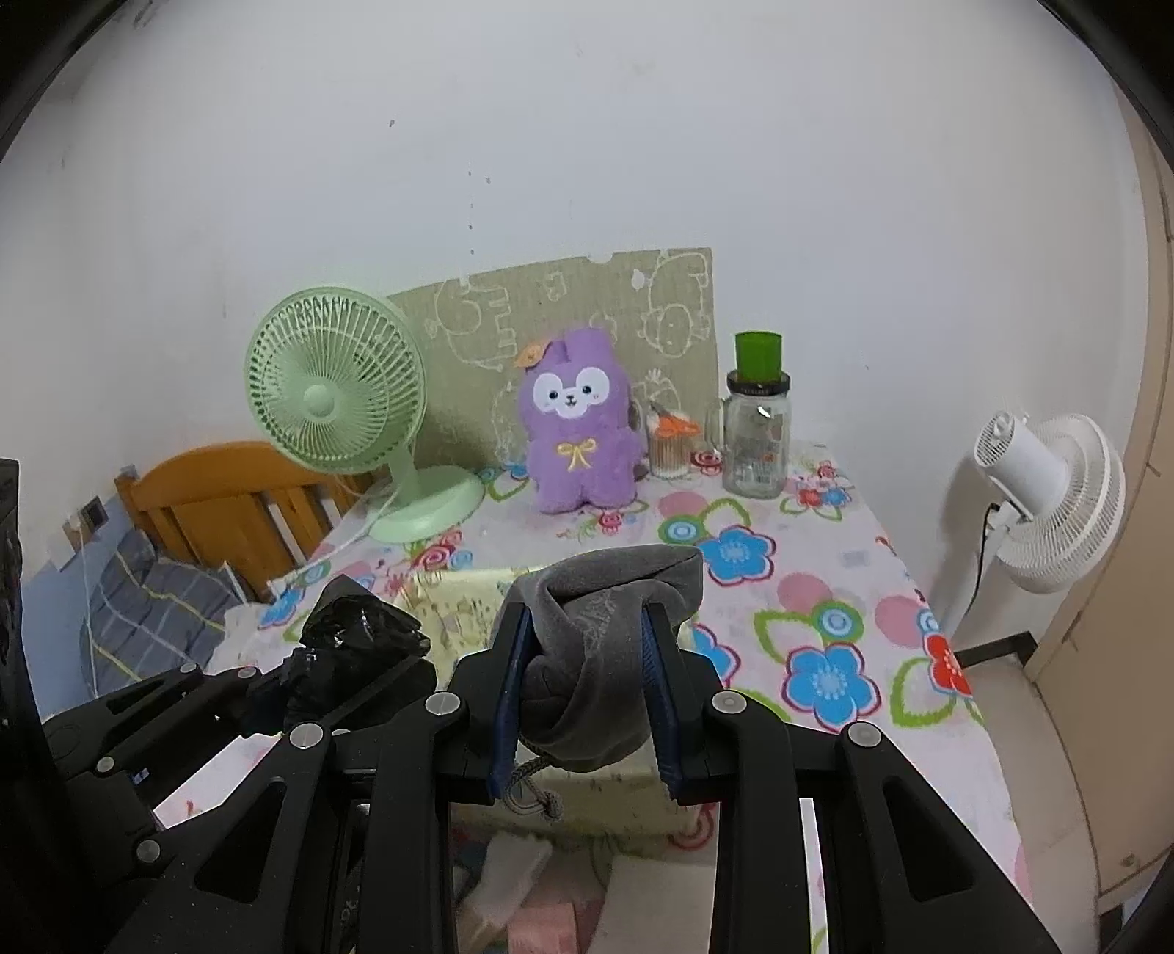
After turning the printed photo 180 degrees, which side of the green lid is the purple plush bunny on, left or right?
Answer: Right
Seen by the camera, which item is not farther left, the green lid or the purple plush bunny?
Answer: The green lid
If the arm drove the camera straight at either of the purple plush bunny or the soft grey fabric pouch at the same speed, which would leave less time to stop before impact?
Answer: The soft grey fabric pouch
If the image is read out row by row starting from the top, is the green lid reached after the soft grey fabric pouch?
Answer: No
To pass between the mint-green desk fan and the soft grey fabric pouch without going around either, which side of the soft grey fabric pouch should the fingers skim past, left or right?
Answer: Left
